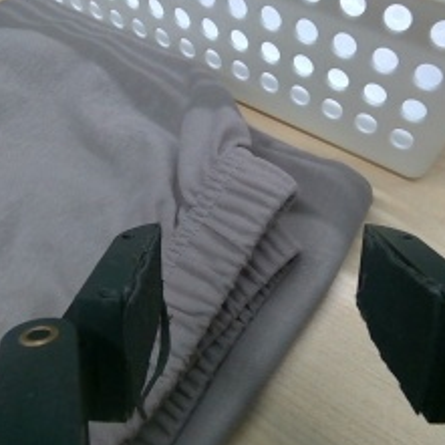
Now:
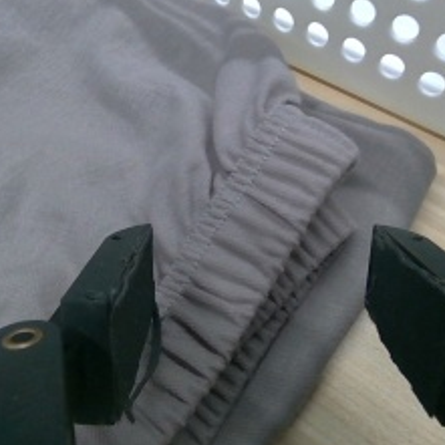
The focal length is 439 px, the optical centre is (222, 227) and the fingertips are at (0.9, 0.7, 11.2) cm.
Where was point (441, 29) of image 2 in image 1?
[365, 80]
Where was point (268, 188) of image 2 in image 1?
[221, 218]
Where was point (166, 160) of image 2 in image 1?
[139, 196]
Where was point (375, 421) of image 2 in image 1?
[320, 413]
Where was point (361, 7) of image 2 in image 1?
[301, 61]
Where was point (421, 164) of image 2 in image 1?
[357, 192]
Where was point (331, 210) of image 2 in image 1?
[277, 234]
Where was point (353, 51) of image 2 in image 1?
[300, 96]
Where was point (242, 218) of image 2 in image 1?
[200, 244]
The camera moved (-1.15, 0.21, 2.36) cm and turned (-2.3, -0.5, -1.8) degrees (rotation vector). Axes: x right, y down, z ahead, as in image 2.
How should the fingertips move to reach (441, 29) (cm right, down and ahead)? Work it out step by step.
Match in image 1: (365, 80)
Lens distortion: small
Without the rotation = (365, 80) rotated by (2.3, 0.5, 1.8) degrees = (376, 64)
Parallax in x = 376 - 441 = -65 px
Pixels from centre = 376 - 222 = 154 px
Depth = (focal length · move right - pixels from centre · move ahead) / parallax = (439 · (-1.15) - 154 · 2.36) / (-65) = (-504.85 - 363.44) / (-65) = -868.29 / (-65) = 13.4 cm
Right of the camera = (x - centre x) · depth / focal length = (441 - 222) · 13.4 / 439 = 6.7 cm
Down from the camera = (y - centre y) · depth / focal length = (29 - 227) · 13.4 / 439 = -6.0 cm
From the fingertips = (right, down, depth) - fingertips = (6.7, -6.0, 13.4) - (0.9, 0.7, 11.2) = (5.8, -6.7, 2.2) cm
Between the fingers? no
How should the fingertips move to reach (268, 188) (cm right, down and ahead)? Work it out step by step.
Match in image 1: (221, 218)
Lens distortion: small
Without the rotation = (221, 218) rotated by (2.3, 0.5, 1.8) degrees = (225, 200)
Parallax in x = 225 - 268 = -43 px
Pixels from centre = 225 - 222 = 3 px
Depth = (focal length · move right - pixels from centre · move ahead) / parallax = (439 · (-1.15) - 3 · 2.36) / (-43) = (-504.85 - 7.08) / (-43) = -511.93 / (-43) = 11.9 cm
Right of the camera = (x - centre x) · depth / focal length = (268 - 222) · 11.9 / 439 = 1.2 cm
Down from the camera = (y - centre y) · depth / focal length = (188 - 227) · 11.9 / 439 = -1.1 cm
From the fingertips = (right, down, depth) - fingertips = (1.2, -1.1, 11.9) - (0.9, 0.7, 11.2) = (0.3, -1.8, 0.7) cm
Between the fingers? maybe
